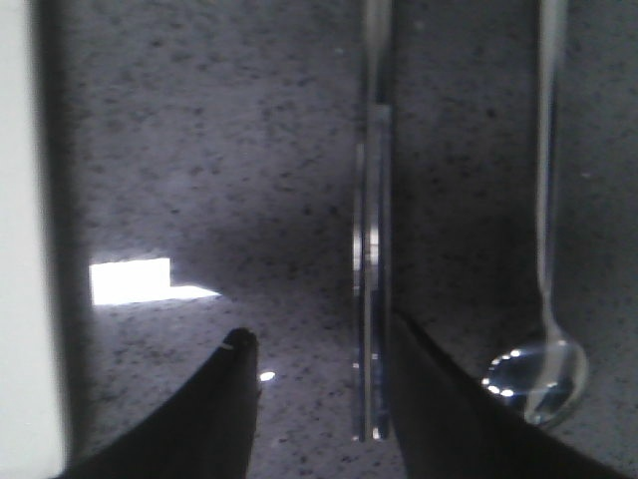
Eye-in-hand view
the surface at (309, 385) ↔ the surface at (334, 398) distance: 1cm
camera range to the surface at (309, 385): 17cm
the surface at (551, 208) depth value: 17cm
camera depth of the surface at (334, 398): 17cm
the surface at (551, 208)–the surface at (317, 407) distance: 11cm
camera range to the surface at (317, 407): 17cm
estimated 3D distance, the surface at (355, 236) to the surface at (67, 176): 10cm
